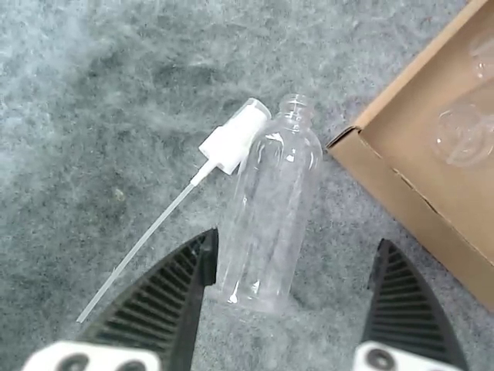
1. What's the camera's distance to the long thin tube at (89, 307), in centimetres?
~19.7 cm
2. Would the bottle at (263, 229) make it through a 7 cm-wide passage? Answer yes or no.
yes
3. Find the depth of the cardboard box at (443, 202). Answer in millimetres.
~206 mm
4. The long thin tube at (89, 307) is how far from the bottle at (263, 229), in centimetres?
~10.7 cm
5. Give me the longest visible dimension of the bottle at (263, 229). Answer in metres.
~0.129 m
